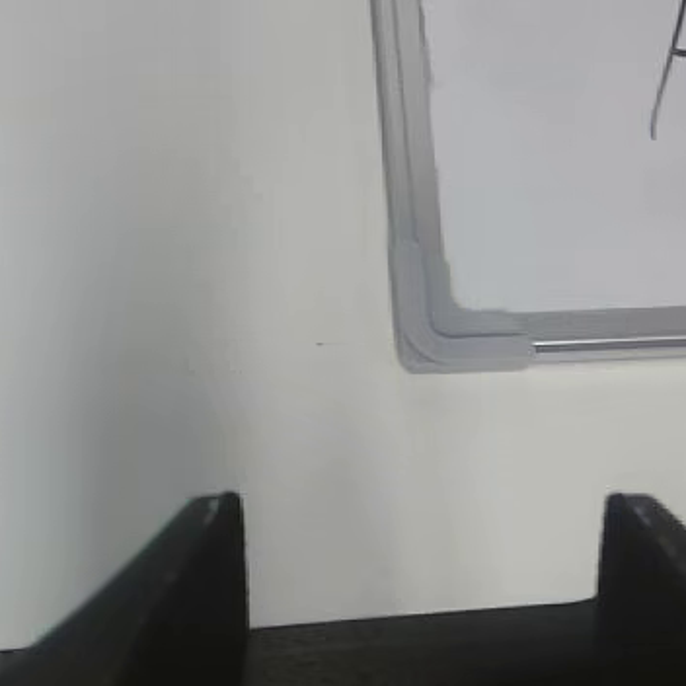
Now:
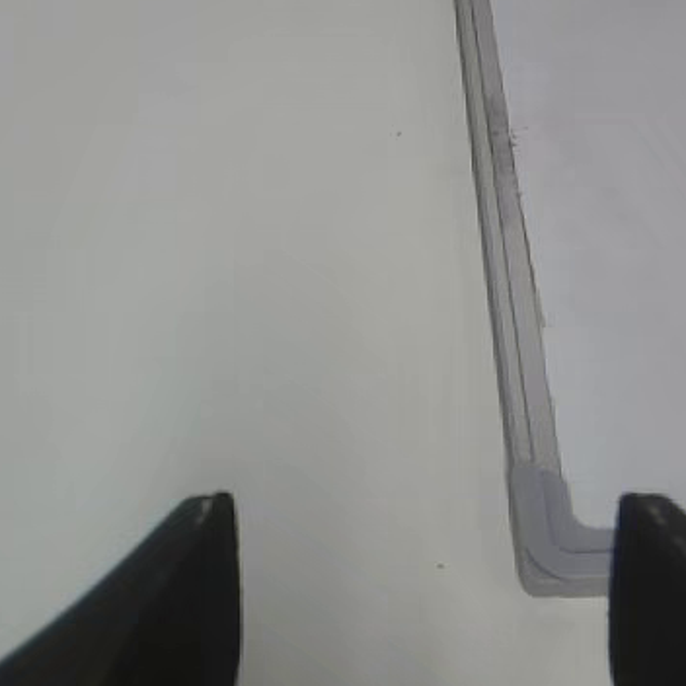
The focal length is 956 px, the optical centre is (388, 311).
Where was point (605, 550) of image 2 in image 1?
[480, 332]
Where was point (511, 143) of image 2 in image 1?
out of view
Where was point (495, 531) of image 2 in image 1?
[374, 310]
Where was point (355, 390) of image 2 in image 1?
[229, 156]
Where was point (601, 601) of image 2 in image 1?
[473, 378]
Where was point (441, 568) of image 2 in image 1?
[319, 348]
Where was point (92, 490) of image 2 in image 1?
out of view
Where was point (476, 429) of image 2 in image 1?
[358, 202]
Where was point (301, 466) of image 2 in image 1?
[172, 241]
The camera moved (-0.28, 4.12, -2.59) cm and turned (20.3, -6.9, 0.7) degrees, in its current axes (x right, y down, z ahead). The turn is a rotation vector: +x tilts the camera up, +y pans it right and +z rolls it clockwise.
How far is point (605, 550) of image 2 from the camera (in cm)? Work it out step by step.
In image 1: (480, 332)
Lens distortion: small
With the camera's turn undone = (480, 332) rotated by (-20.3, 6.9, -0.7) degrees = (613, 691)
Disparity in y = 691 - 550 = 141 px
Pixels from centre = 691 - 311 = 380 px
Depth = (focal length · move down - pixels from centre · move ahead) / disparity = (956 · 4.12 - 380 · (-2.59)) / 141 = (3938.72 - (-984.2)) / 141 = 4922.92 / 141 = 34.9 cm
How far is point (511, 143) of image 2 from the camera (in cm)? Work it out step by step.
In image 1: out of view, so can't triangulate
Depth by eye ≈ 48.0 cm
